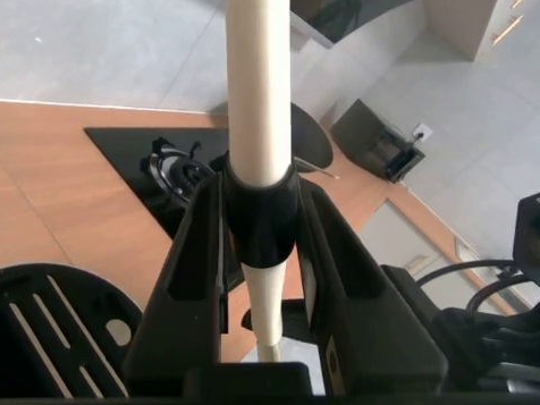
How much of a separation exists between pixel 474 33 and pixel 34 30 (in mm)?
1384

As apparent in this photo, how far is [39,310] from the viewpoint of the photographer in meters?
0.186

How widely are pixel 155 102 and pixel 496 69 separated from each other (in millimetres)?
1433

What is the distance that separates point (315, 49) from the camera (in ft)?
3.960

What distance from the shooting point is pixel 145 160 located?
0.719 m

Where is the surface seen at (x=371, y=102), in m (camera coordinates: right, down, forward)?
(0.475, -0.477, 1.815)

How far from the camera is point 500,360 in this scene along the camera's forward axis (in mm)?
150

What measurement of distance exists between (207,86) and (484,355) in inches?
37.62

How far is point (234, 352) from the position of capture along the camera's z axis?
0.510 metres

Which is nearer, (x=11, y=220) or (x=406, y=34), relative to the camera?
(x=11, y=220)

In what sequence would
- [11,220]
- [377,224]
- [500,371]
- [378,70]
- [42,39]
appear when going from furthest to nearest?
[378,70] → [377,224] → [42,39] → [11,220] → [500,371]

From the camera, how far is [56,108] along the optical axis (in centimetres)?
65.2

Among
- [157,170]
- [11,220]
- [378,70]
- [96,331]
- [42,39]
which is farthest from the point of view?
[378,70]

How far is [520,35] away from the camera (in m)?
1.558

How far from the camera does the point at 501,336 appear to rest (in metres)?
0.160

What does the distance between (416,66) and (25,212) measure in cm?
172.4

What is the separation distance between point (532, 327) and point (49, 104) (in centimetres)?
75.2

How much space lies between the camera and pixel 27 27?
0.538 metres

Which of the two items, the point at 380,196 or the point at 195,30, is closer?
the point at 195,30

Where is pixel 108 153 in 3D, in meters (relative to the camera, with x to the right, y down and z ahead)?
(-0.303, -0.092, 0.658)

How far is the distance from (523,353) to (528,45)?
180.2 cm

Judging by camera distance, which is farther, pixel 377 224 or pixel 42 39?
pixel 377 224

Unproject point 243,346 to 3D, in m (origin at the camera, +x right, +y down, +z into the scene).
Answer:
(-0.040, 0.204, 0.518)
